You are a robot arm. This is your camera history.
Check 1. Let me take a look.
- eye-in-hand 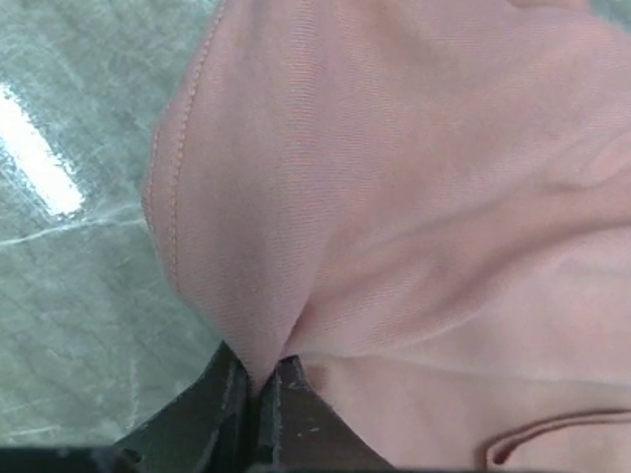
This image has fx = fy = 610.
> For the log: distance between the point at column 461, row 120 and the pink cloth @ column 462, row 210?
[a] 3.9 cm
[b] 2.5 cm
[b]
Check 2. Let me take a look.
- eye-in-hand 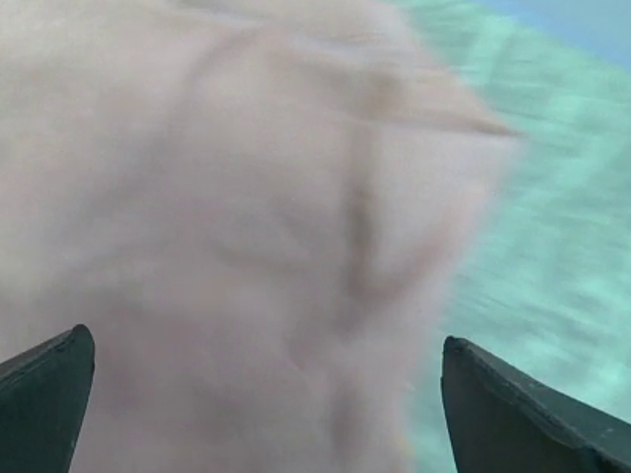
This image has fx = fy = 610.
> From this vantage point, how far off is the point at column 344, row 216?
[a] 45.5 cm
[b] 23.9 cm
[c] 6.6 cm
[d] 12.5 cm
[b]
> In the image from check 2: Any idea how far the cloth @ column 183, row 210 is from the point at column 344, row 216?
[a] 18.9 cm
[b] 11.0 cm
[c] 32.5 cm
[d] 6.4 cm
[d]
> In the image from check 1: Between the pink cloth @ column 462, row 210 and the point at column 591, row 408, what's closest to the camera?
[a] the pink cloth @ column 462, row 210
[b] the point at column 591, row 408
[a]
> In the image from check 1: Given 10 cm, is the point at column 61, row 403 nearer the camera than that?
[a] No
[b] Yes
[a]
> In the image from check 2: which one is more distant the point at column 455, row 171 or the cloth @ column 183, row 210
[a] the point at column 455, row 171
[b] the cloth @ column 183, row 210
[a]
